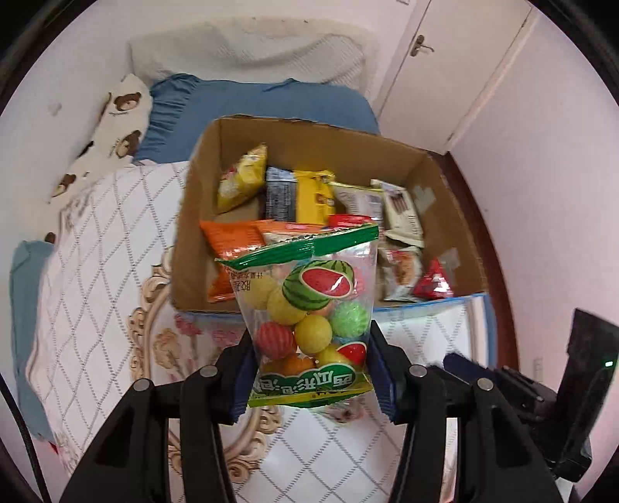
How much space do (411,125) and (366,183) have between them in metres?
1.56

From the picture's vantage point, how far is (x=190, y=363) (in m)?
0.23

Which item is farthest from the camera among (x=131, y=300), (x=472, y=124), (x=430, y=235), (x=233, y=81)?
(x=472, y=124)

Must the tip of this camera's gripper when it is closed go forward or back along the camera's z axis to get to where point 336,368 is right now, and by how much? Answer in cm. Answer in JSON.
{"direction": "back", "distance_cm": 4.2}

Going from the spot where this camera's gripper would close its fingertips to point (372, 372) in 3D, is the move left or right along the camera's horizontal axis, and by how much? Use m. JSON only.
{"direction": "right", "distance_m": 0.025}

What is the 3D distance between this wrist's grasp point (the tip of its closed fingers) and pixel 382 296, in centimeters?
17.9

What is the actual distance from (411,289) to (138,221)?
14.76 inches

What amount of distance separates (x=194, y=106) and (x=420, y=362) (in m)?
1.26

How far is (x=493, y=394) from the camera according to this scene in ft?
0.17

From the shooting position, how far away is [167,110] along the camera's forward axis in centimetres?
81.2

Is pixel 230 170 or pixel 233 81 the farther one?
pixel 233 81

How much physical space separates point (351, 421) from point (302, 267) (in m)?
0.25

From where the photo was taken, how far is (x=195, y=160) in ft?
0.67

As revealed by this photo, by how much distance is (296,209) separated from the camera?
0.28 meters

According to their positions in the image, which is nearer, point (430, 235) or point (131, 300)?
point (131, 300)

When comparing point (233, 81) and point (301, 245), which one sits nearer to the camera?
point (301, 245)

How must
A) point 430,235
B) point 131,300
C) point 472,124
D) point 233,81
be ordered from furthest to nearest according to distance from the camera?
1. point 472,124
2. point 233,81
3. point 430,235
4. point 131,300

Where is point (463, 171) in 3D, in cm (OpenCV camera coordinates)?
(125.2, -74.4, 154.9)

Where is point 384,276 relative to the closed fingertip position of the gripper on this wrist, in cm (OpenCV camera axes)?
(9.4, -1.7, 16.1)

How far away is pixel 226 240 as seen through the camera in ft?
0.76

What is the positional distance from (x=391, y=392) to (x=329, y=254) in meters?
0.05

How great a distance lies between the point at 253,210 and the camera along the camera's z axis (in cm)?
29.6

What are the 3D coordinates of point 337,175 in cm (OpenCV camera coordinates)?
(3.9, -13.0, 33.8)

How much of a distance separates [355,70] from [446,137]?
99.0 centimetres

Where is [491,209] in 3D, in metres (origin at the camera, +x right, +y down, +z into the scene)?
(1.332, -0.385, 1.353)

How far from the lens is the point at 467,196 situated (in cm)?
156.1

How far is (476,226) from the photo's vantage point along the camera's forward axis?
145.4 centimetres
